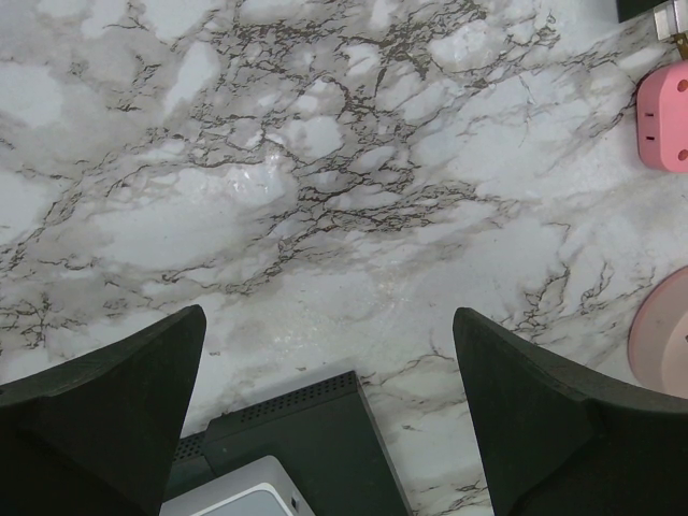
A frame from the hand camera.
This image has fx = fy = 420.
- Poking the round pink socket so it moves toward the image's vertical centre line: left or right side? Return JSON.
- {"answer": "right"}
- Tapping the round pink socket on its right edge sends it which way, away from the centre or toward the centre of the image? Return JSON.
- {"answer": "toward the centre"}
- Turn this photo upside down. Is the gripper then to the left or right of the pink square adapter? Return JSON.
- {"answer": "right"}
